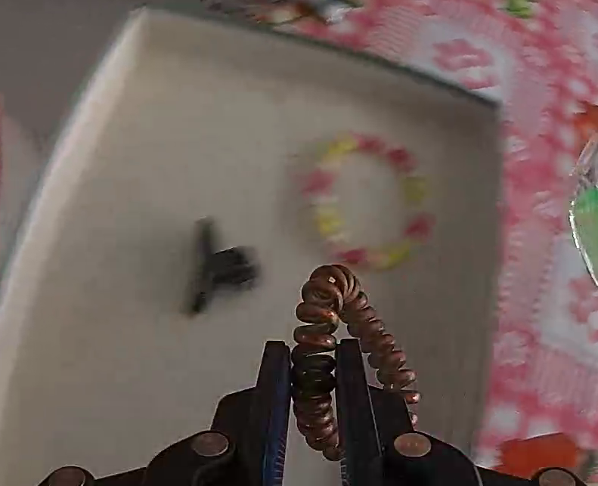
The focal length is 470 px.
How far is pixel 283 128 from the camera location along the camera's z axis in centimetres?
23.9

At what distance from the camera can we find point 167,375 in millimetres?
194

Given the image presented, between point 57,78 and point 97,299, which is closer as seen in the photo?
point 97,299

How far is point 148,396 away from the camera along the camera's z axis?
0.190 meters

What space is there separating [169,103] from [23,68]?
2.914ft

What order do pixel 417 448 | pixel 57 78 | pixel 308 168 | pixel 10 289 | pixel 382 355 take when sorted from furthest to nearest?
pixel 57 78 > pixel 308 168 > pixel 10 289 > pixel 382 355 > pixel 417 448

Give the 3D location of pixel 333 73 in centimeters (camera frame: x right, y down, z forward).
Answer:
(1.8, -9.1, 23.8)

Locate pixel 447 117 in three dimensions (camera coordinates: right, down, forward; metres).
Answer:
(0.083, -0.070, 0.246)

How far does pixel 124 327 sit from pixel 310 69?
161 millimetres

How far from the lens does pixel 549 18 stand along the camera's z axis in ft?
1.034

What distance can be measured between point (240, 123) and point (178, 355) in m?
0.121

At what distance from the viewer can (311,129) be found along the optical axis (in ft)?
0.788

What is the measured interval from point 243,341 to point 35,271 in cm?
10.4

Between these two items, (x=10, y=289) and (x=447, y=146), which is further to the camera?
(x=447, y=146)

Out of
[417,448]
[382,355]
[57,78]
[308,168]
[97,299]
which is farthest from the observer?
[57,78]

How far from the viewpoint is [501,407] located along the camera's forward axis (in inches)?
8.38

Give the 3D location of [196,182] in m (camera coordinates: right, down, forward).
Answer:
(-0.050, -0.030, 0.224)

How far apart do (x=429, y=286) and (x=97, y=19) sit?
101.5 cm

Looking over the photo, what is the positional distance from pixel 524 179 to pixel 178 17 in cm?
22.1

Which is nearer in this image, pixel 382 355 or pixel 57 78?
pixel 382 355

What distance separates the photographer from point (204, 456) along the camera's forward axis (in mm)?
71

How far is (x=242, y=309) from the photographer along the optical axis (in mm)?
208

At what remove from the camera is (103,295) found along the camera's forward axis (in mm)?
202
